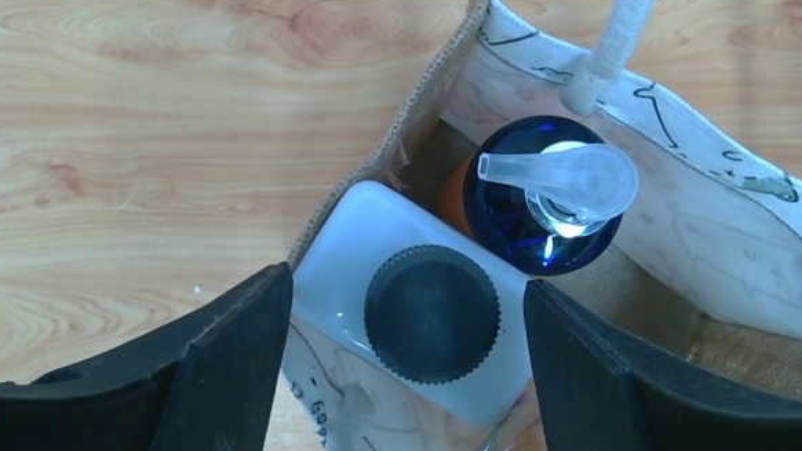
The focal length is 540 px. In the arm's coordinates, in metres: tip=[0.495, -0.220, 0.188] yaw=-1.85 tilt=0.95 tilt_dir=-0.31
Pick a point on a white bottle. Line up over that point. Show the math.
White bottle: at (339, 268)
Going straight down, the gripper lands at: (408, 285)
Gap right in the picture ≈ -0.019 m
Gap up in the picture ≈ 0.005 m
Picture right, in the arm's axes = (cos(yaw), sin(yaw)) = (cos(-1.85), sin(-1.85)) = (-0.276, -0.961)
Picture up, in the arm's axes = (-sin(yaw), cos(yaw)) = (0.961, -0.276)
Move = gap right · picture right + gap up · picture up = -0.019 · (-0.276, -0.961) + 0.005 · (0.961, -0.276) = (0.010, 0.017) m
Goal = tip + move = (0.495, -0.220) + (0.010, 0.017) = (0.505, -0.203) m
Length of the move = √(0.010² + 0.017²) = 0.01972 m
Lined up before the move (within 0.02 m)? 0.01972 < 0.02, so yes
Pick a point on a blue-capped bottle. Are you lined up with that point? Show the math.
Blue-capped bottle: at (547, 193)
Going straight down, the gripper lands at: (408, 285)
Gap right in the picture ≈ 0.035 m
Gap up in the picture ≈ 0.026 m
Picture right, in the arm's axes = (cos(yaw), sin(yaw)) = (cos(-1.85), sin(-1.85)) = (-0.276, -0.961)
Picture up, in the arm's axes = (-sin(yaw), cos(yaw)) = (0.961, -0.276)
Move = gap right · picture right + gap up · picture up = 0.035 · (-0.276, -0.961) + 0.026 · (0.961, -0.276) = (0.015, -0.041) m
Goal = tip + move = (0.495, -0.220) + (0.015, -0.041) = (0.510, -0.261) m
Length of the move = √(0.015² + (-0.041)²) = 0.044 m
Lined up (within 0.02 m)? 0.044 ≥ 0.02, so no
